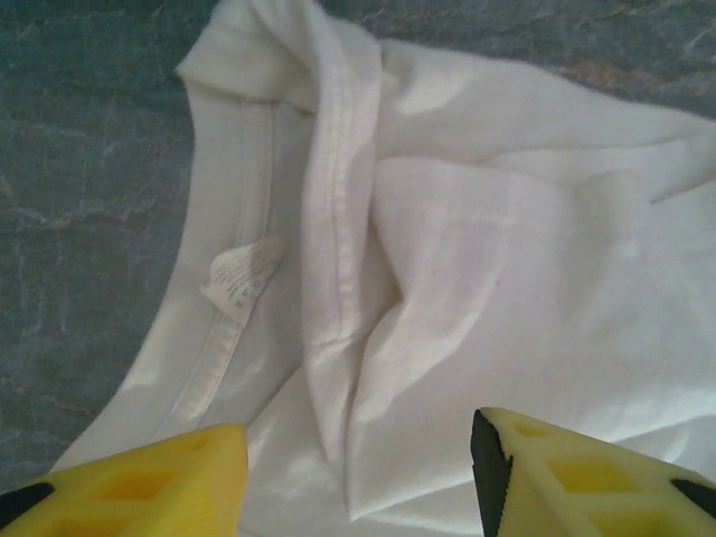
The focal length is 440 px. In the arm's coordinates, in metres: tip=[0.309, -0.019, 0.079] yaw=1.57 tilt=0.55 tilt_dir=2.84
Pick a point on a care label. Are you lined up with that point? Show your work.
Care label: at (239, 273)
Spot straight below the gripper: (330, 383)
Offset right in the picture: about -0.031 m
Offset up in the picture: about 0.038 m
Picture right, in the arm's axes = (cos(yaw), sin(yaw)) = (cos(1.57), sin(1.57)) = (0.001, 1.000)
Picture up, in the arm's axes = (-sin(yaw), cos(yaw)) = (-1.000, 0.001)
Move = offset right * picture right + offset up * picture up = -0.031 * (0.001, 1.000) + 0.038 * (-1.000, 0.001) = (-0.038, -0.031) m
New position = tip + move = (0.309, -0.019) + (-0.038, -0.031) = (0.271, -0.050) m
Length of the move = sqrt((-0.038)^2 + (-0.031)^2) = 0.049 m
Lined up (within 0.02 m)? 0.049 >= 0.02, so no
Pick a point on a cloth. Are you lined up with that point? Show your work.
Cloth: at (496, 226)
Spot straight below the gripper: (330, 383)
Offset right in the picture: about 0.064 m
Offset up in the picture: about 0.055 m
Picture right, in the arm's axes = (cos(yaw), sin(yaw)) = (cos(1.57), sin(1.57)) = (0.001, 1.000)
Picture up, in the arm's axes = (-sin(yaw), cos(yaw)) = (-1.000, 0.001)
Move = offset right * picture right + offset up * picture up = 0.064 * (0.001, 1.000) + 0.055 * (-1.000, 0.001) = (-0.055, 0.064) m
New position = tip + move = (0.309, -0.019) + (-0.055, 0.064) = (0.254, 0.045) m
Length of the move = sqrt((-0.055)^2 + 0.064^2) = 0.084 m
Lined up (within 0.02 m)? 0.084 >= 0.02, so no
